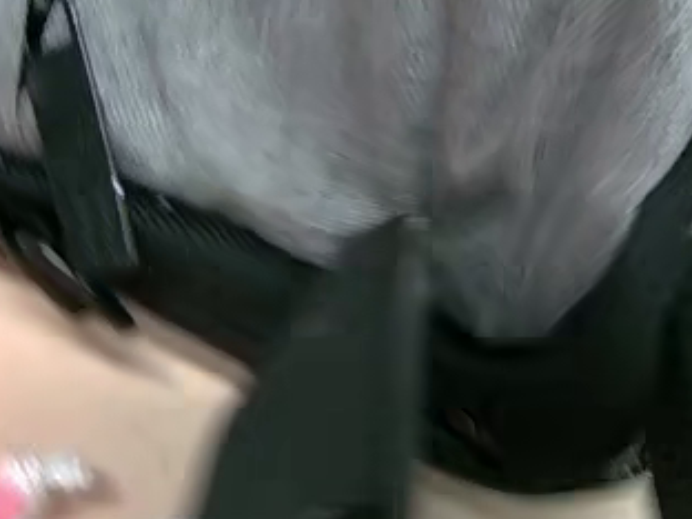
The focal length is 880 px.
- viewer distance to the surface at (484,426) (inches): 3.6
- the surface at (526,165) distance to camera (inches): 3.3
- the surface at (526,165)–the surface at (677,23) distance (inches): 0.8
